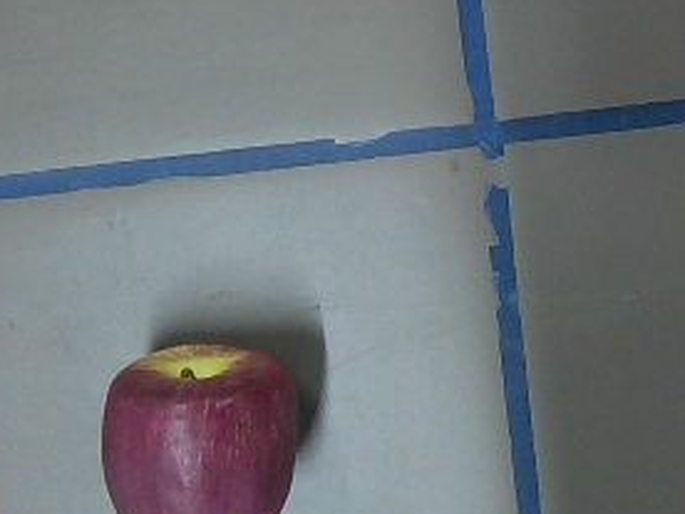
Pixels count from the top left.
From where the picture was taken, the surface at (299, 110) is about 468 mm away.
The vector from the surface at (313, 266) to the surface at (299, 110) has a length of 65 mm.
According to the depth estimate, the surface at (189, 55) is 469 mm from the camera.
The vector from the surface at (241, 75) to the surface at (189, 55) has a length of 23 mm.
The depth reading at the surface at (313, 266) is 480 mm.
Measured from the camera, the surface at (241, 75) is 468 mm away.
